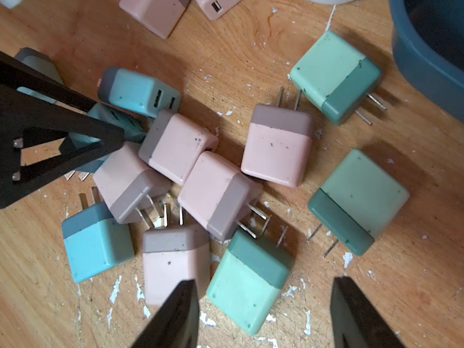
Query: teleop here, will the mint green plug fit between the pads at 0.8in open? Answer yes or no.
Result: No
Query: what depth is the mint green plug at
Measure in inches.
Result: 6.7in
